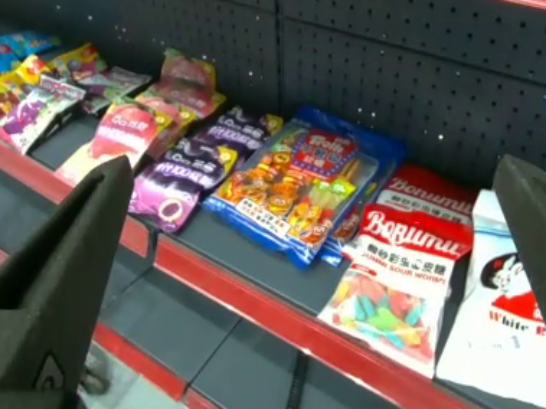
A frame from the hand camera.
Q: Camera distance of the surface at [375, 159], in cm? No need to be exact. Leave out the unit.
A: 65
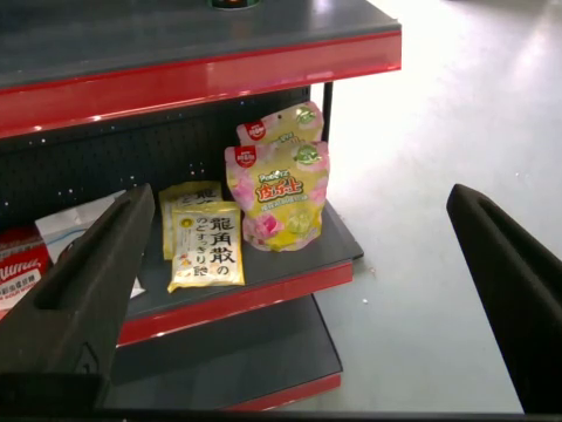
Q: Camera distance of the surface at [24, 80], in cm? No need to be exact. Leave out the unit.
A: 33
